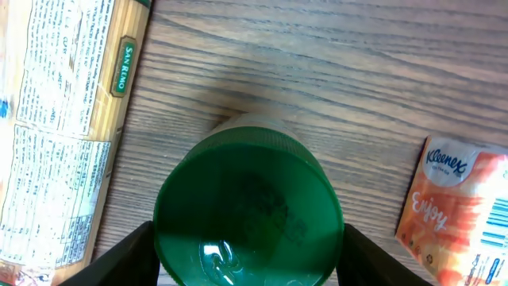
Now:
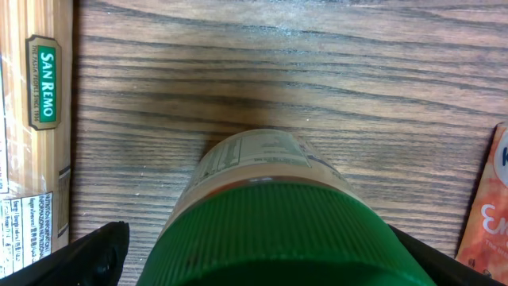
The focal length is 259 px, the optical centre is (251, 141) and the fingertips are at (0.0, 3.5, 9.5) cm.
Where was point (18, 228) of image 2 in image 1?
[87, 162]
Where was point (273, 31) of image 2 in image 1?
[278, 52]
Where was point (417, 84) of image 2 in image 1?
[373, 100]
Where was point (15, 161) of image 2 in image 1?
[96, 114]
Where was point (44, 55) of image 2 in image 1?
[127, 48]
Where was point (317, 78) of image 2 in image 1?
[304, 87]
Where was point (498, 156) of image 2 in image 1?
[424, 157]
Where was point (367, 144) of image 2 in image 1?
[336, 139]
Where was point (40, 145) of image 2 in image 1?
[112, 107]
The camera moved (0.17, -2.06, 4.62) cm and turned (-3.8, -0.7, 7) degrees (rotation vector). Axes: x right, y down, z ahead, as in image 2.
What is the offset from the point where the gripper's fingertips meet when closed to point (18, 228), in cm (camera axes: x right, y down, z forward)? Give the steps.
Match in image 1: (87, 162)
Lens distortion: small
With the camera's turn undone = (87, 162) rotated by (3.8, 0.7, -7) degrees = (95, 164)
Disparity in x = 95 - 18 = 77 px
Pixels from centre = 95 - 251 = -156 px
Depth = (focal length × move right - pixels from centre × move ahead) / disparity = (259 × 0.17 - (-156) × 4.62) / 77 = (44.03 - (-720.72)) / 77 = 764.75 / 77 = 9.9 cm
Right of the camera ≈ -9.1 cm
Down from the camera ≈ 3.4 cm
From the fingertips = (right, down, depth) - fingertips = (-9.1, 3.4, 9.9) - (0.0, 3.5, 9.5) = (-9.1, -0.1, 0.4) cm
Between the fingers? no
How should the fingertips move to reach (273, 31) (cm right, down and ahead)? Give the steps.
Match in image 1: (278, 52)
Lens distortion: small
With the camera's turn undone = (278, 52) rotated by (3.8, 0.7, -7) degrees = (270, 29)
Disparity in x = 270 - 273 = -3 px, too small to triangulate
Estimated depth ≈ 10.6 cm
Right of the camera = (x - centre x) × depth / focal length = (273 - 251) × 10.6 / 259 = 0.9 cm
Down from the camera = (y - centre y) × depth / focal length = (31 - 141) × 10.6 / 259 = -4.5 cm
From the fingertips = (right, down, depth) - fingertips = (0.9, -4.5, 10.6) - (0.0, 3.5, 9.5) = (0.9, -8.0, 1.1) cm
Between the fingers? no
